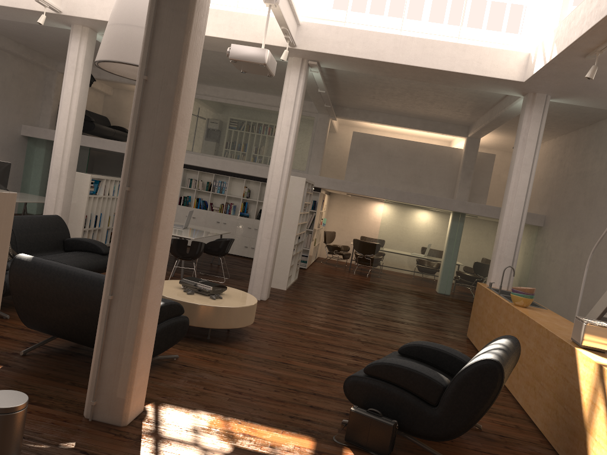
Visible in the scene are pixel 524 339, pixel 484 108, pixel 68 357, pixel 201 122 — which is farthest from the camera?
pixel 201 122

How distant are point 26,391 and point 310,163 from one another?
1294 cm

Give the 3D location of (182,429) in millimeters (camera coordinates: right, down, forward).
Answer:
(-1089, 1827, 4744)

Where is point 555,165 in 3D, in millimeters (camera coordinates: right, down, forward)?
(7353, -1810, 15360)

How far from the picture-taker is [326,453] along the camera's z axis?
15.7 ft

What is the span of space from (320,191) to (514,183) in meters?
7.60

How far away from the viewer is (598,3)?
6490 millimetres

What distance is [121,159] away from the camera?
22.0 meters

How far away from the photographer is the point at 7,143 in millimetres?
16759

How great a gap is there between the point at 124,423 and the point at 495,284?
309 inches

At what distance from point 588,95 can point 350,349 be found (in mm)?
6347

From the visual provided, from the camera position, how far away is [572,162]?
1402 cm

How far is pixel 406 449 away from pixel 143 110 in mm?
4019

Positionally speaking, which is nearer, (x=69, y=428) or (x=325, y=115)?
(x=69, y=428)

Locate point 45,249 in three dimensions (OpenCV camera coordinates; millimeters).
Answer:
(-4432, 382, 9025)

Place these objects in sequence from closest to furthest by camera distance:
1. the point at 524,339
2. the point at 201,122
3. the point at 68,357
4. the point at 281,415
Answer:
the point at 281,415 < the point at 68,357 < the point at 524,339 < the point at 201,122

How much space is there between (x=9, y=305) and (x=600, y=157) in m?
12.5

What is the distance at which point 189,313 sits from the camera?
7.19m

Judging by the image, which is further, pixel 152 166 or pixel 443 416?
pixel 443 416

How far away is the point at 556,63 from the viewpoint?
8.17m

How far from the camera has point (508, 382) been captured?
25.3ft

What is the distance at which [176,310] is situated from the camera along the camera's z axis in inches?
242

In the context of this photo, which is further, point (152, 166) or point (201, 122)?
point (201, 122)
